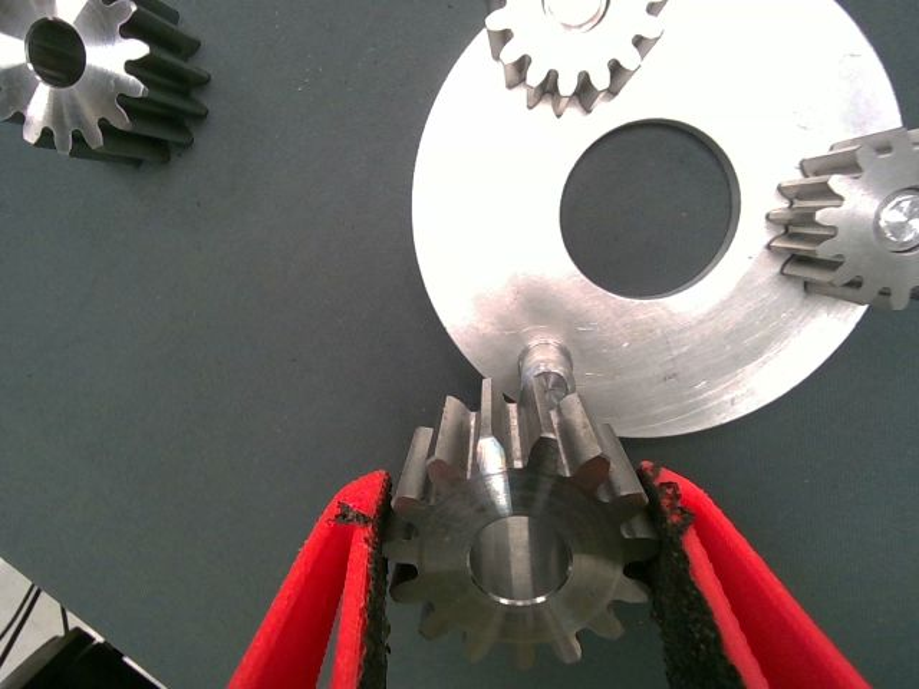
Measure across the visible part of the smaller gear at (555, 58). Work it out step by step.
Real size ≈ 3.5 cm
Endpoints: (494, 58), (642, 58)
Apparent size = 642 - 494 = 148 px
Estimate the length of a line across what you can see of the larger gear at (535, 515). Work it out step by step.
Real size ≈ 4.2 cm
Endpoints: (397, 600), (626, 460)
Apparent size = sqrt((626 - 397)^2 + (600 - 460)^2) = 268 px
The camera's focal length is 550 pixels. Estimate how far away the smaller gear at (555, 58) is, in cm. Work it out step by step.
Distance = focal length * real size / apparent size = 550 * 3.5 / 148 = 13.0 cm
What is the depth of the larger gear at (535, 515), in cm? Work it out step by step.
Distance = focal length * real size / apparent size = 550 * 4.2 / 268 = 8.6 cm
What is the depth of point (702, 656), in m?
0.067
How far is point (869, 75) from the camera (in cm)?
14.6
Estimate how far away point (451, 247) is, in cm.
16.6
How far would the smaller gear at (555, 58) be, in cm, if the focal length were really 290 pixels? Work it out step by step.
Distance = focal length * real size / apparent size = 290 * 3.5 / 148 = 6.9 cm
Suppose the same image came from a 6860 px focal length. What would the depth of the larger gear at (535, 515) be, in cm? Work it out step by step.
Distance = focal length * real size / apparent size = 6860 * 4.2 / 268 = 107.5 cm
